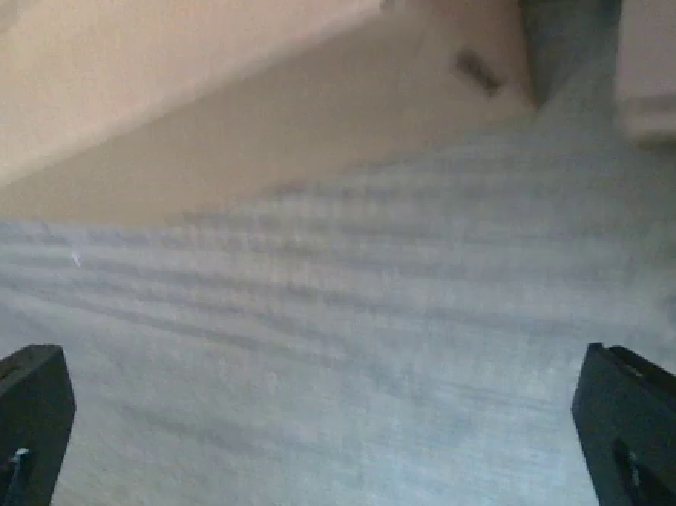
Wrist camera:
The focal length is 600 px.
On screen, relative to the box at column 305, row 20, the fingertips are lower.
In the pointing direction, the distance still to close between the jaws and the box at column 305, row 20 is 4.4 centimeters.
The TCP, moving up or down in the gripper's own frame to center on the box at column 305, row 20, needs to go 4.8 centimeters up.
